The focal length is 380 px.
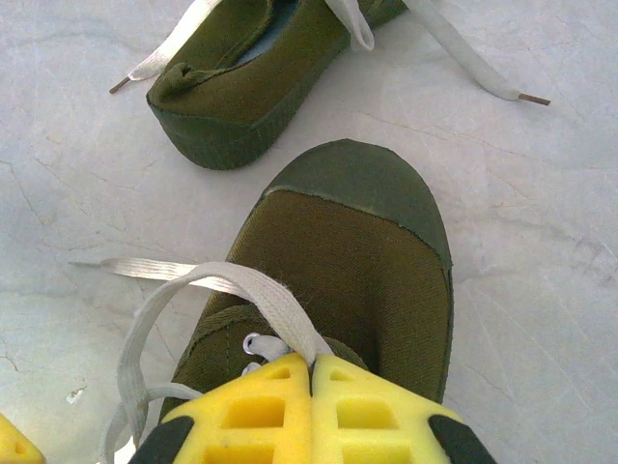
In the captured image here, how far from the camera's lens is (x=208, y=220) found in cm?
21.7

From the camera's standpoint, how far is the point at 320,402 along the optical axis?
6.8cm

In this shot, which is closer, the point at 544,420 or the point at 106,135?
the point at 544,420

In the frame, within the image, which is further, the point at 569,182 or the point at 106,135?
the point at 106,135

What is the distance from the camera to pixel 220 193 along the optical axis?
0.730 feet

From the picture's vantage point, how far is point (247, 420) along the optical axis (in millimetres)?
73

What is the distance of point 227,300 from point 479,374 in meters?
0.118

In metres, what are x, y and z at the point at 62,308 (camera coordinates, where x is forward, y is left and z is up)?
(0.208, 0.134, -0.042)

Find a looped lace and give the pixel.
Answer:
(232, 278)

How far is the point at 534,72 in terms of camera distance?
227 mm

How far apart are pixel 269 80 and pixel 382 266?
0.355 feet

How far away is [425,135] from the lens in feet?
0.720

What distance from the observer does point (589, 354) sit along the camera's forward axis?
16.8 centimetres

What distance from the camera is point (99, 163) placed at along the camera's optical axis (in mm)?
242

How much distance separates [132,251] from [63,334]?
0.184 ft

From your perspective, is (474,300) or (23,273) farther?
(23,273)

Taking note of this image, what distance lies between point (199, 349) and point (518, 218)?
0.546ft

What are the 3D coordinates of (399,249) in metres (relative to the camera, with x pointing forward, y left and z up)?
(0.156, -0.039, -0.007)
